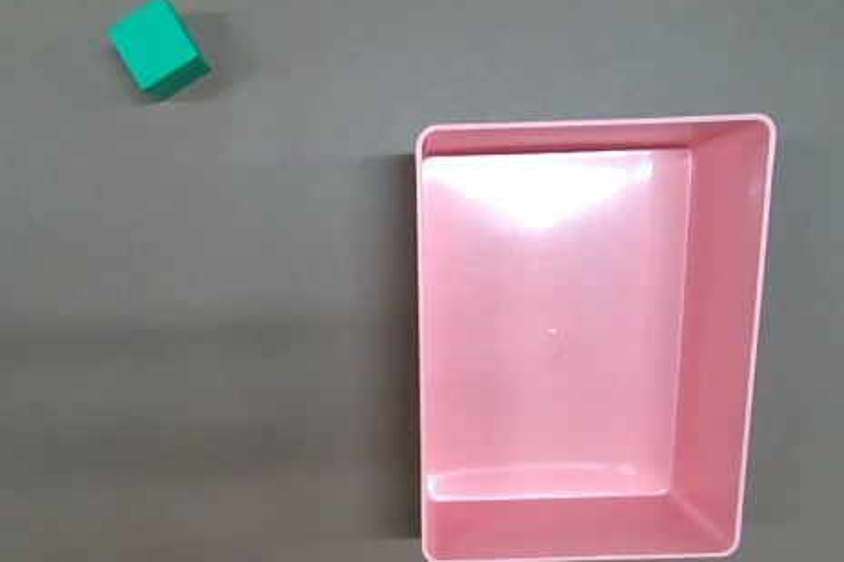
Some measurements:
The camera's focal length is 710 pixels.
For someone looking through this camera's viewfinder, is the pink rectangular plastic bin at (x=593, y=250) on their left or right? right
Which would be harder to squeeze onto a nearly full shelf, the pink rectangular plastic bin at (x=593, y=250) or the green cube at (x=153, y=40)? the pink rectangular plastic bin
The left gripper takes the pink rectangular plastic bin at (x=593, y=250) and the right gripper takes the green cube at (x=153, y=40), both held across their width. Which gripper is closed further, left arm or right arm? right arm
